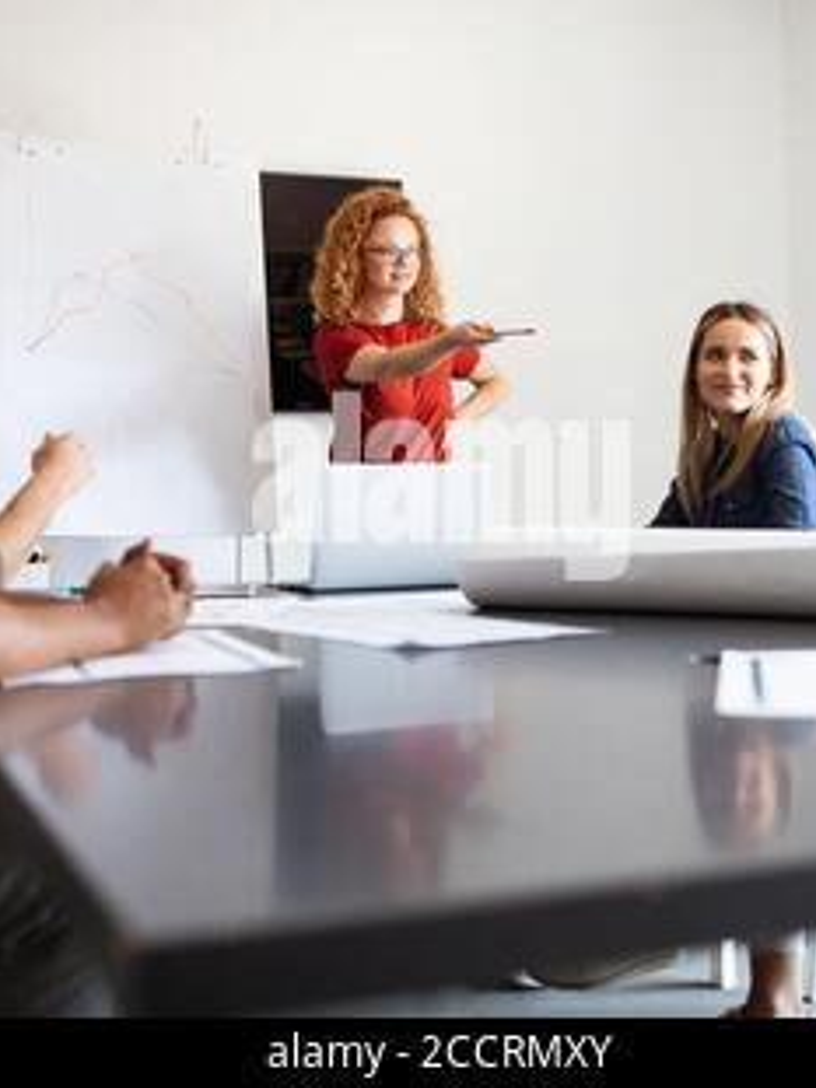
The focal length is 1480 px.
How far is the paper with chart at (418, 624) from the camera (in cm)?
138.9
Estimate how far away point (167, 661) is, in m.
1.057
